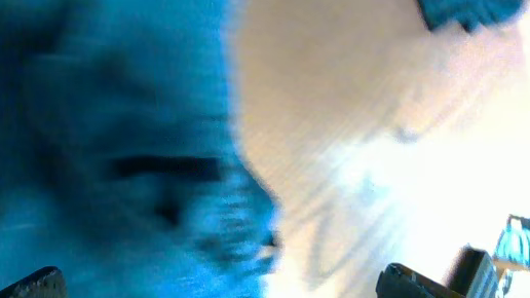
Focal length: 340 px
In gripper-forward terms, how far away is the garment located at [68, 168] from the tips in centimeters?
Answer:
6.7 cm in the pointing direction.
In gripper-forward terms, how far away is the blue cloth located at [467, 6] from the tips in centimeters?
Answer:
31.6 cm in the pointing direction.
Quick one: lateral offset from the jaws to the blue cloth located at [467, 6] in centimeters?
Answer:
About 25.9 cm right.
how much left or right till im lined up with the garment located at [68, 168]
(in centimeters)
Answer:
Should be 7.1 cm left.
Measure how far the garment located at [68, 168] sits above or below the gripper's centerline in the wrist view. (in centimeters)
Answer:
Nudge it 0.3 cm up.
